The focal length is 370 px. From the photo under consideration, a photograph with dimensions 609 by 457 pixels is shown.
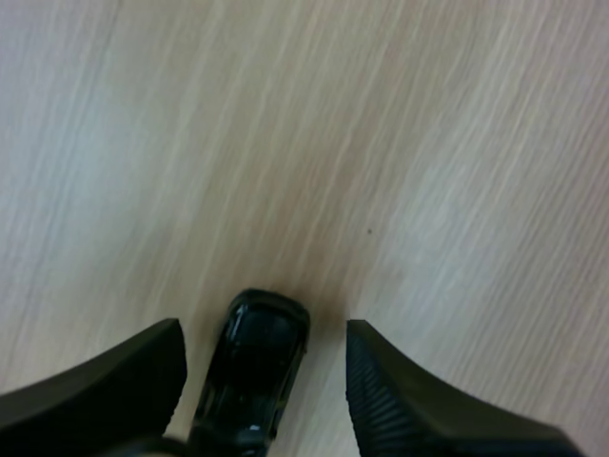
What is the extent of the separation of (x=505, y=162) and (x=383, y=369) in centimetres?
8.7

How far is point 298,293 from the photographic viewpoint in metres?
0.13

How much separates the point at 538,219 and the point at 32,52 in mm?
178

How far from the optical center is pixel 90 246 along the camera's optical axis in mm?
126

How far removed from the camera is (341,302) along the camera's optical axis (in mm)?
133

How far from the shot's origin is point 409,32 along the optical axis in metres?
0.12

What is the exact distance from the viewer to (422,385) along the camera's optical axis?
3.02 inches

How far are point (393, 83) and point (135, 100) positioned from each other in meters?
0.09

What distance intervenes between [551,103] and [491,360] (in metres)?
0.10

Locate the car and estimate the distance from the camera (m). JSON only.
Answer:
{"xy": [254, 367], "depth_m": 0.114}

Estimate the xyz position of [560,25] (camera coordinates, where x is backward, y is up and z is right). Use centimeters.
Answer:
(-12.1, 6.8, 8.4)

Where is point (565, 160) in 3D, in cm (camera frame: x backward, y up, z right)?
(-12.8, 2.5, 9.1)

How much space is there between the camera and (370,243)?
0.425 ft

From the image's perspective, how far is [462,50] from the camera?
121 mm

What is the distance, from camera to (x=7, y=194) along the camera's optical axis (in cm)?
12.2
